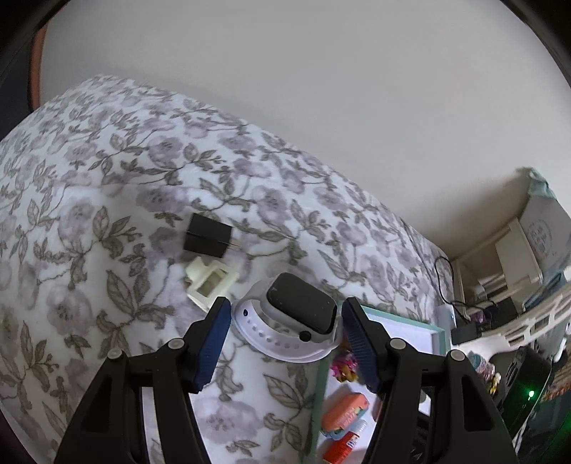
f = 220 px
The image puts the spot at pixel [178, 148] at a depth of 314 mm.
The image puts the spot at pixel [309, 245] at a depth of 328 mm.
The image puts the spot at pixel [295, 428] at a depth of 189 mm.
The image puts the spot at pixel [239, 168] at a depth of 347 mm.
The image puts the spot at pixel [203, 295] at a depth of 206 mm.
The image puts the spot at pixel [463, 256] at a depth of 564 mm.
